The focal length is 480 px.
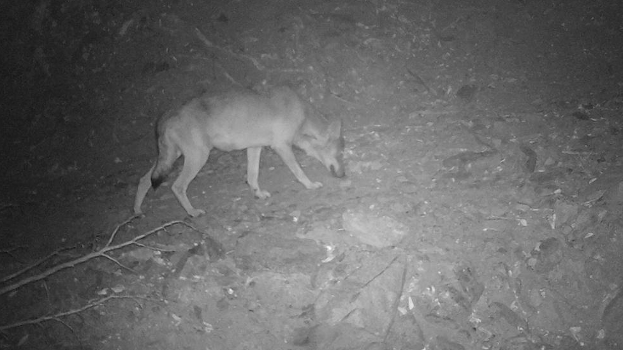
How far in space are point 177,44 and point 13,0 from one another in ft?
11.4

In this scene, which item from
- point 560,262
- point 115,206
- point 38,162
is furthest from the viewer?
point 38,162

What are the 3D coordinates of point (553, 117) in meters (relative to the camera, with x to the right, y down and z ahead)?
(3.84, -0.91, 7.34)

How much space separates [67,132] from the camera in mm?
8887

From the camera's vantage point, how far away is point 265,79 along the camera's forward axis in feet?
29.1

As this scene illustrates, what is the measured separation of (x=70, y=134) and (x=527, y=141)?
25.5ft

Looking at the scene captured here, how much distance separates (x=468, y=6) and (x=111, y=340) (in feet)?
27.2

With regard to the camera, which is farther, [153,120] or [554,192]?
[153,120]

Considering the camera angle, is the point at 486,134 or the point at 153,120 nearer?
the point at 486,134

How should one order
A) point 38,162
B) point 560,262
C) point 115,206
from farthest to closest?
point 38,162 > point 115,206 > point 560,262

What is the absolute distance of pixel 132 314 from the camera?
17.9ft

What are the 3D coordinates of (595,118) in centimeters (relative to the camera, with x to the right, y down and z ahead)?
(440, -88, 716)

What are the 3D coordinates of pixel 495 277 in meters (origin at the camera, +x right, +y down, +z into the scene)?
(2.00, 1.12, 5.04)

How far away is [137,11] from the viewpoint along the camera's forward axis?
9.48 m

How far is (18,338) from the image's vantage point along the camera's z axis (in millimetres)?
5637

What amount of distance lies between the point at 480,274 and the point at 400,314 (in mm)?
988

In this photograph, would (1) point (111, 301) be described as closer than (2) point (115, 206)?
Yes

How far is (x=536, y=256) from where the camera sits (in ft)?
16.8

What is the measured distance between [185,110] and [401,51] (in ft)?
14.6

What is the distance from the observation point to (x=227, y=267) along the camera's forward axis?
224 inches

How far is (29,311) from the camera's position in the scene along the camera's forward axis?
19.0 ft

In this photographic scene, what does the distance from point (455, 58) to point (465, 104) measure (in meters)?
1.20

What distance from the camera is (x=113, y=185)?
7772 mm
